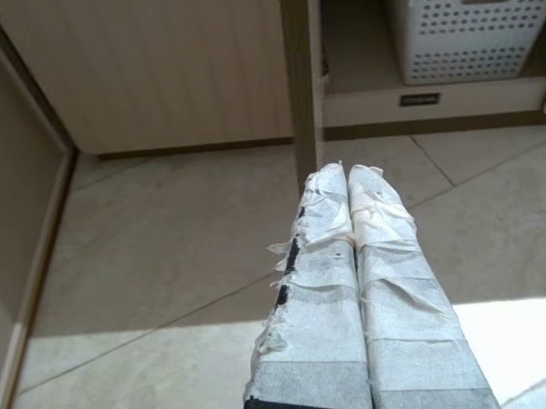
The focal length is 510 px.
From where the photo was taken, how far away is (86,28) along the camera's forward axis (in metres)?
0.729

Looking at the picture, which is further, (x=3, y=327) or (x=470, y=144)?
(x=470, y=144)

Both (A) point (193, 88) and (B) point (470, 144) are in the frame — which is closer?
(A) point (193, 88)

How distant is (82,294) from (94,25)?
41.3cm

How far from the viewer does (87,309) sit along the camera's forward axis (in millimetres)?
816

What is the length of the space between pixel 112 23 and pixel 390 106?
46.9 centimetres

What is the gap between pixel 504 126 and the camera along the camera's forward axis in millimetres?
954

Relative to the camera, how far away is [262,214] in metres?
0.887

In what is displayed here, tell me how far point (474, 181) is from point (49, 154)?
755mm

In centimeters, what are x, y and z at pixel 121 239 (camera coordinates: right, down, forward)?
(-25.8, 6.0, 88.9)

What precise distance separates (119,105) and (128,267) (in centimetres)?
26.6

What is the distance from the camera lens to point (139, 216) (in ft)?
3.001

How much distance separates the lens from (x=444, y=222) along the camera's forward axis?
0.848 meters

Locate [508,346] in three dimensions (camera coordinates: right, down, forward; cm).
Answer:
(34.4, 20.8, 71.5)

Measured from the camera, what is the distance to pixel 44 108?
2.892ft

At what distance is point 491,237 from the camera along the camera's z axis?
821 millimetres

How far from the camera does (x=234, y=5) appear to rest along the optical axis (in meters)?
0.700

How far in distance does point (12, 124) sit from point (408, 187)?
660mm

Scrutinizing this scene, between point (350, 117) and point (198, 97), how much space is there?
0.894 feet

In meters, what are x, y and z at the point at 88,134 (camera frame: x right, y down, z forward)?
(-0.319, -0.121, 0.909)
